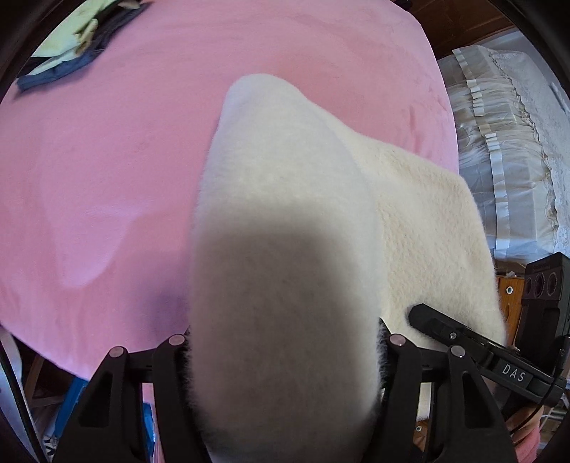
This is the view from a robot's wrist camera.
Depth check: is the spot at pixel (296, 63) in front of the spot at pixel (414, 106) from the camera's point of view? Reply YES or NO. YES
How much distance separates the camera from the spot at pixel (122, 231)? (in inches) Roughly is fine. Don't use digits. nine inches
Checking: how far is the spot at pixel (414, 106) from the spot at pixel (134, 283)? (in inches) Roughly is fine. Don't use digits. twenty-eight inches
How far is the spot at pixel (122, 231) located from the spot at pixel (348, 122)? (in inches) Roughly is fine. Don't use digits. fifteen inches
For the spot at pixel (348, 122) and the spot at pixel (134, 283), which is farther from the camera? the spot at pixel (348, 122)
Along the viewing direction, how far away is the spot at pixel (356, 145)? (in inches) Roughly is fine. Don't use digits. ten inches
